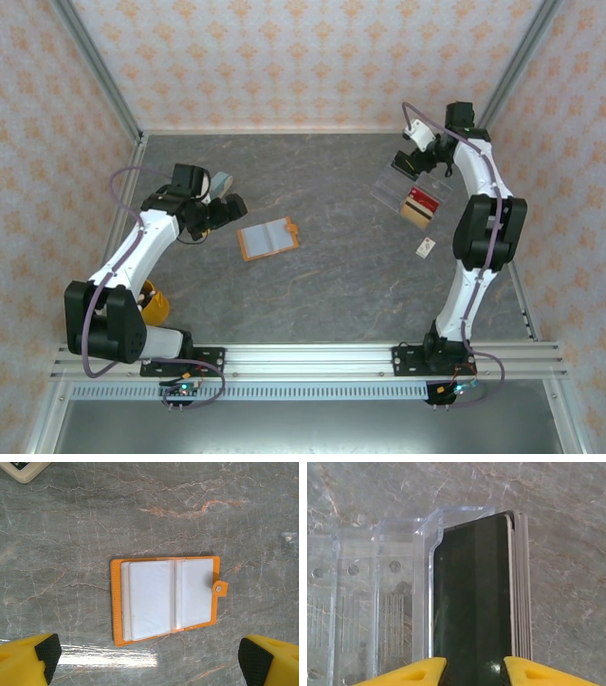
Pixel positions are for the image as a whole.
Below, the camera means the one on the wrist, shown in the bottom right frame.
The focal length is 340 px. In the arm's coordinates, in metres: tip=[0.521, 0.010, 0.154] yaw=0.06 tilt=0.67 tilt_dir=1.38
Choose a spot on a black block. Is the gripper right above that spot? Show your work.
Black block: pixel (472, 592)
Spot straight below the gripper: (459, 658)
Gap right in the picture ≈ 0.004 m
Gap up in the picture ≈ 0.024 m
Picture right, in the arm's axes = (cos(yaw), sin(yaw)) = (cos(0.06), sin(0.06)) = (0.998, 0.060)
Picture up, in the arm's axes = (-sin(yaw), cos(yaw)) = (-0.060, 0.998)
Move = gap right * picture right + gap up * picture up = 0.004 * (0.998, 0.060) + 0.024 * (-0.060, 0.998) = (0.003, 0.024) m
New position = tip + move = (0.521, 0.010) + (0.003, 0.024) = (0.524, 0.034) m
Distance to move = sqrt(0.003^2 + 0.024^2) = 0.024 m
Lined up (within 0.02 m)? 0.024 >= 0.02, so no
